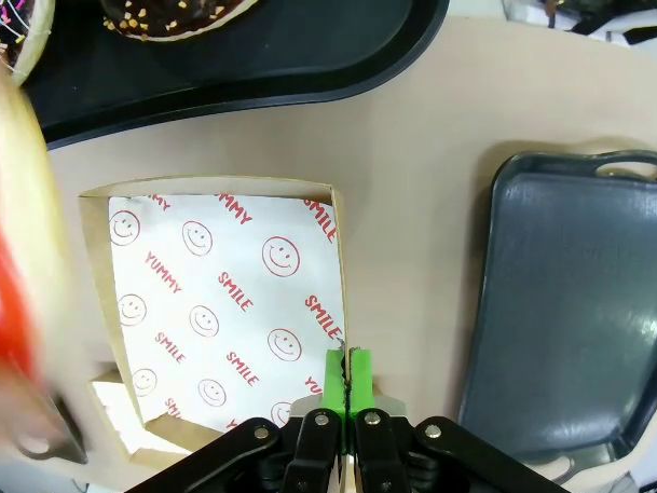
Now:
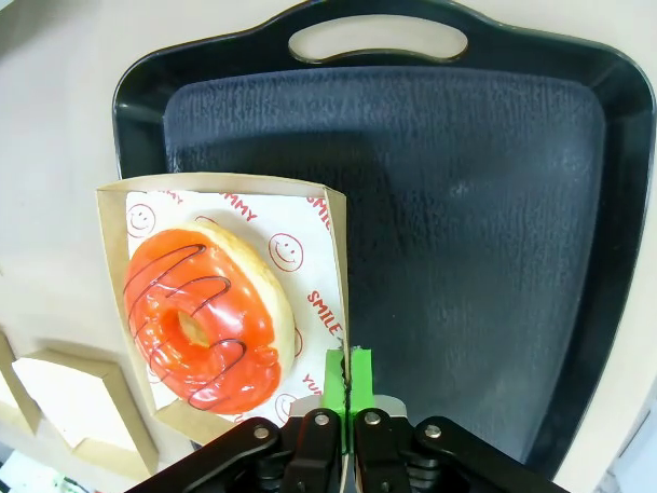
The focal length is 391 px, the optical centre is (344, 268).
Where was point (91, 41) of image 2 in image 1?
[436, 114]
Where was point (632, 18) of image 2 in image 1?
out of view
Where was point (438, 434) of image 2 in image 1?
on the gripper
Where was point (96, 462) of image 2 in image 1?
hidden
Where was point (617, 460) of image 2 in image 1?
hidden
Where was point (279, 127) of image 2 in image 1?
[574, 212]
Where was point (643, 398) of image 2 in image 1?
out of view
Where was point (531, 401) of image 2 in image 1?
[648, 362]
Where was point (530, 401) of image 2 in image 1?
[648, 362]
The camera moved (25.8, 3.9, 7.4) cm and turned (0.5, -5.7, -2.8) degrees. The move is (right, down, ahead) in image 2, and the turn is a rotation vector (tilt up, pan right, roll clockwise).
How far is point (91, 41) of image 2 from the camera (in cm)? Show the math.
Match in image 1: (436, 114)
Lens distortion: too large to triangulate
Depth: about 18.1 cm
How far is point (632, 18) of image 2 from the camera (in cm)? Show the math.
Match in image 1: out of view, so can't triangulate
Depth: about 13.8 cm
